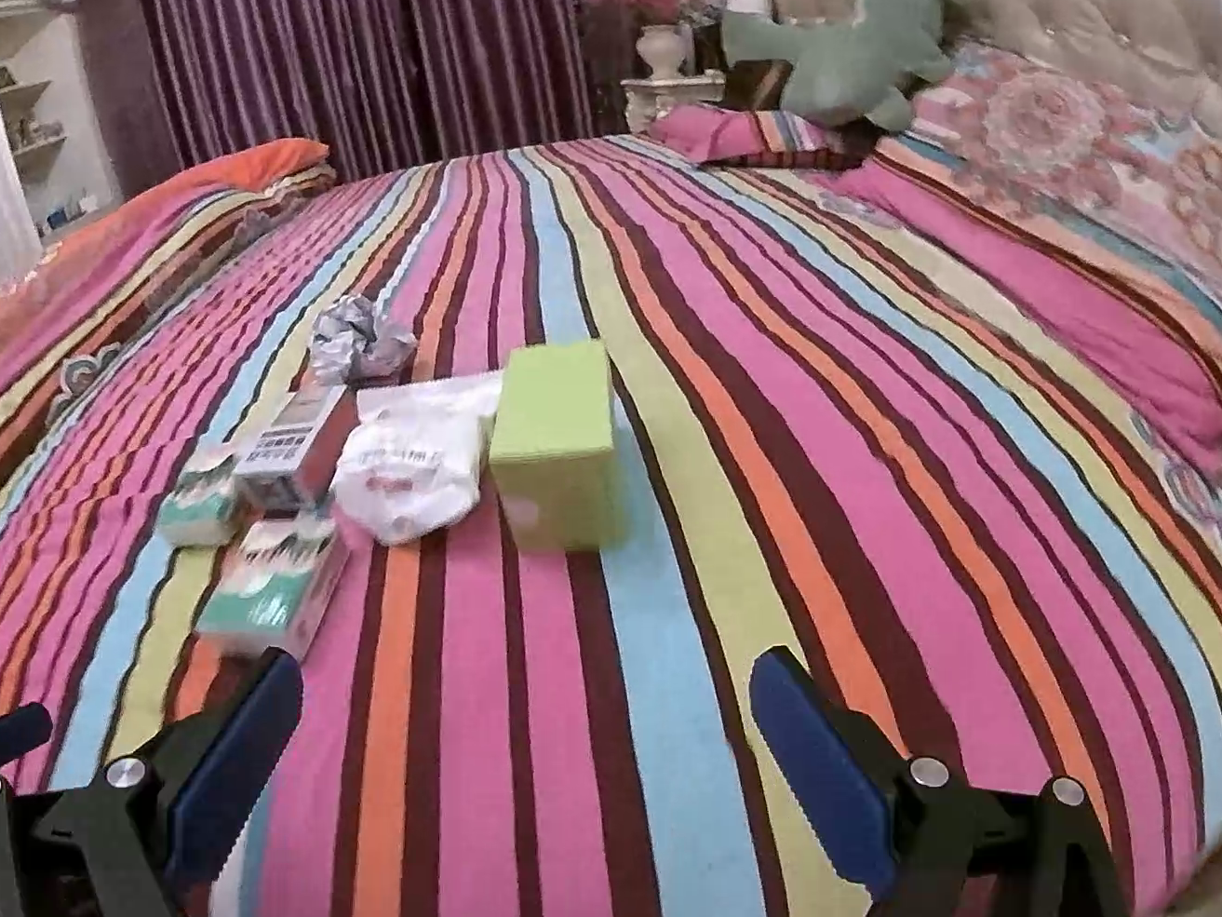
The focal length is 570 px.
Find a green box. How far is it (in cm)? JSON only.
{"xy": [554, 465], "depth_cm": 21.2}
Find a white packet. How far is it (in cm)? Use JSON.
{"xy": [409, 470], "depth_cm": 25.6}
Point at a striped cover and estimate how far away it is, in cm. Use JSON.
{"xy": [528, 848], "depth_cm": 15.2}
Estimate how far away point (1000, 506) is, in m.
0.211
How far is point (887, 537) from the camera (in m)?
0.215
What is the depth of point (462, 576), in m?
0.242
